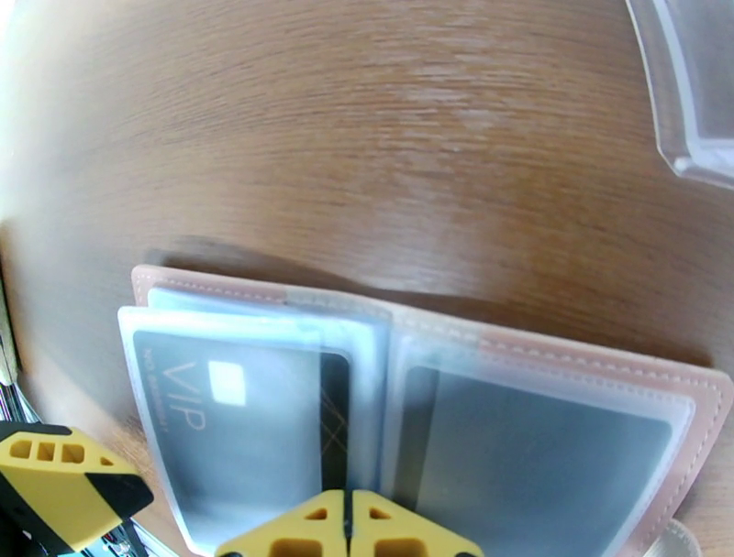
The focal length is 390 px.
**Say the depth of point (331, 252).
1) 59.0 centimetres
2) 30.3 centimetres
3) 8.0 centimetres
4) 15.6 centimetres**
3) 8.0 centimetres

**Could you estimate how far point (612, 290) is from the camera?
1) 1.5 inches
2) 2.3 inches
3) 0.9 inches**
2) 2.3 inches

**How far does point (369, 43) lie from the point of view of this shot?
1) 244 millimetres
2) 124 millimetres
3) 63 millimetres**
3) 63 millimetres

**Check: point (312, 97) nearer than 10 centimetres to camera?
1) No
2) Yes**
2) Yes

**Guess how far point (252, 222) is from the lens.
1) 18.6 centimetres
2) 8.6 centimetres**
2) 8.6 centimetres

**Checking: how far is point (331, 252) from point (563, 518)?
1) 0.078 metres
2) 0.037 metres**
1) 0.078 metres

